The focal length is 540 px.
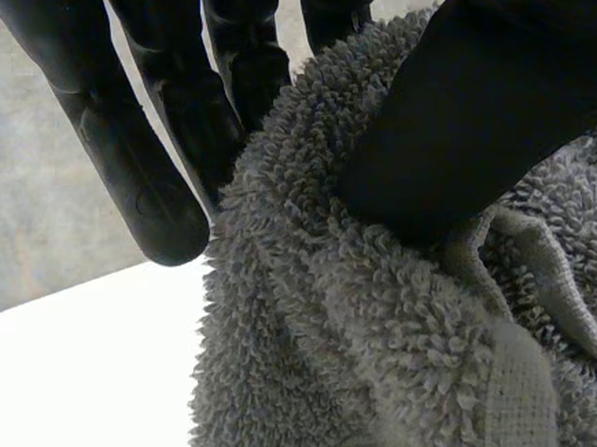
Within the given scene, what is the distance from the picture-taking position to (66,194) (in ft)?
1.88

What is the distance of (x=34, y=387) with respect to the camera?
425 mm

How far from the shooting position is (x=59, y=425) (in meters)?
0.37

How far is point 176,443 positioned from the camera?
31.8 centimetres

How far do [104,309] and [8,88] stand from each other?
0.773 ft

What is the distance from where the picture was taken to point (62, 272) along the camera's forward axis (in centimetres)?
59.3

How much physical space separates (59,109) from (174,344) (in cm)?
28.4

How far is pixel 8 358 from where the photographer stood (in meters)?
0.48

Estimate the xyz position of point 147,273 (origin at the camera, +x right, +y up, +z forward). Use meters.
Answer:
(-0.159, -0.053, 0.573)

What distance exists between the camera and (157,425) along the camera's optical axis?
339 millimetres

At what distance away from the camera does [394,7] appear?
59.0cm

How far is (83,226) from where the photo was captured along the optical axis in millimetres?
585

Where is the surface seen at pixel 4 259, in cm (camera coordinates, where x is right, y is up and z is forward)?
(-31.1, -3.9, 57.9)

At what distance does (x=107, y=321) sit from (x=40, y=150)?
0.643 feet

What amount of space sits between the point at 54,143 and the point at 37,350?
0.21 m

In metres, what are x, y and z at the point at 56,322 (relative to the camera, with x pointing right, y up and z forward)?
(-0.234, -0.097, 0.524)
